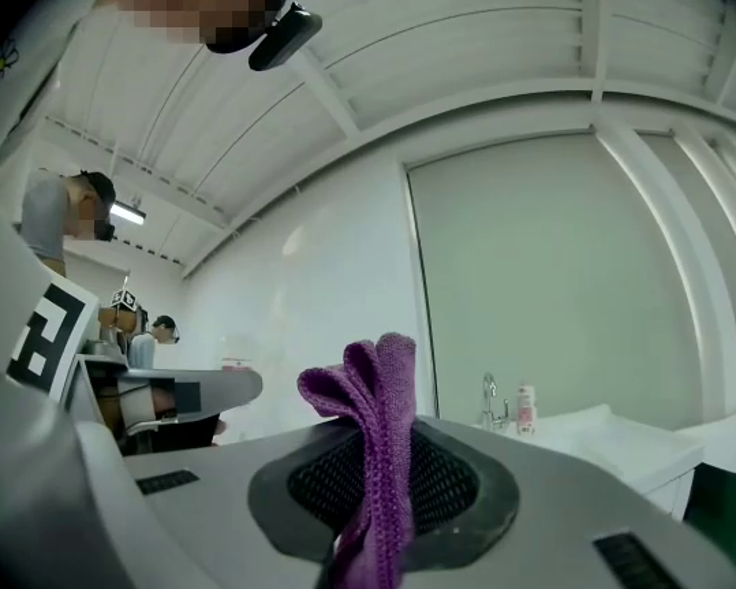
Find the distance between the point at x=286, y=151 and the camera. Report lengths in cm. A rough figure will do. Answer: Roughly 160 cm
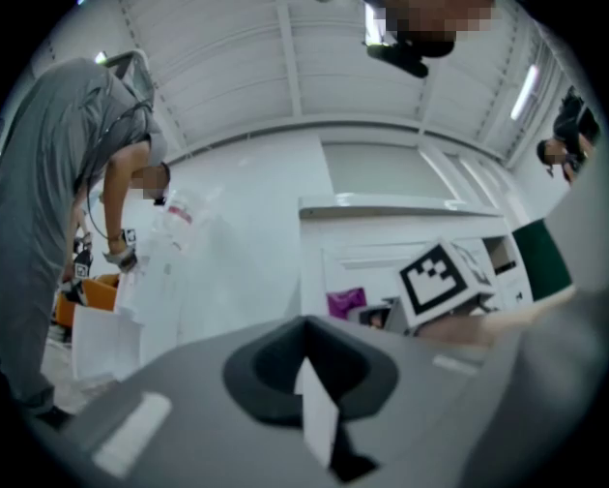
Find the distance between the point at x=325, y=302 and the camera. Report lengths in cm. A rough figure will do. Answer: Roughly 28 cm
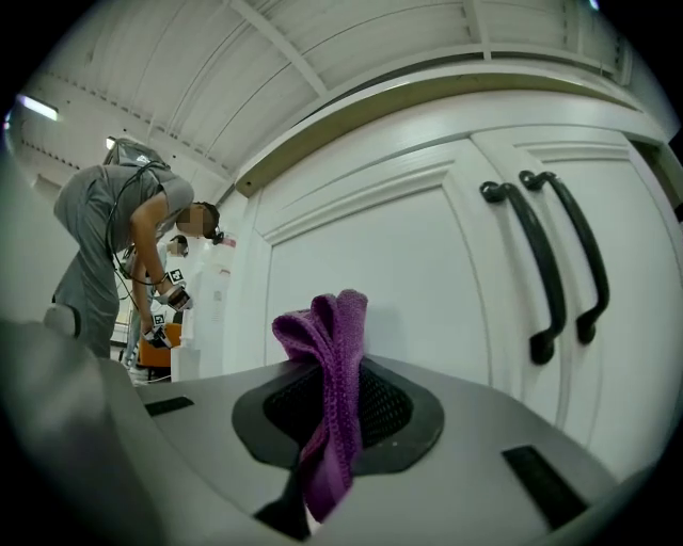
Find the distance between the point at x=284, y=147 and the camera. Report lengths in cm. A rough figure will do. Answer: Roughly 19 cm
